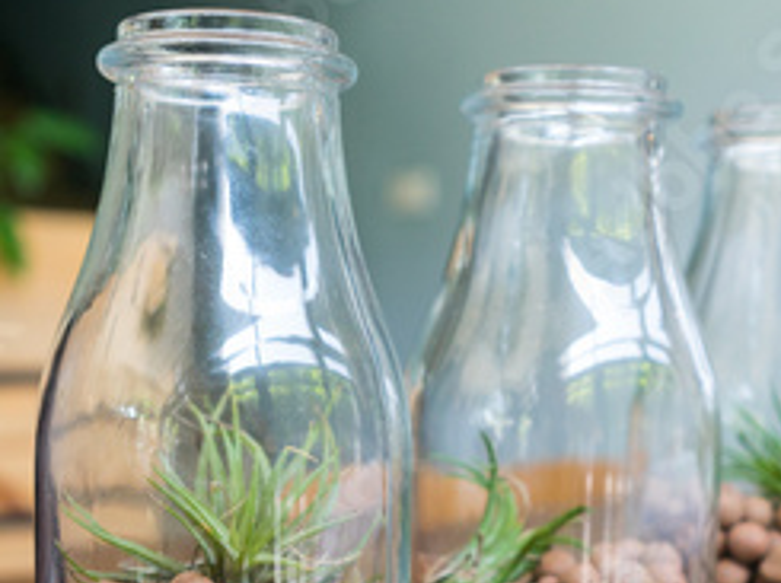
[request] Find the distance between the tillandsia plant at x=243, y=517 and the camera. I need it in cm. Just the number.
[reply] 56.3
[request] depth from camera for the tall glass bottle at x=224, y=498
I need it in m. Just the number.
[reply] 0.565
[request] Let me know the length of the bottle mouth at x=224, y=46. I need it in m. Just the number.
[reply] 0.061
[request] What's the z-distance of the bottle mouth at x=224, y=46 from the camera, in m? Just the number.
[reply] 0.561
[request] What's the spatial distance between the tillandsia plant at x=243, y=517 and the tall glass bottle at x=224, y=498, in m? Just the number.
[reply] 0.007
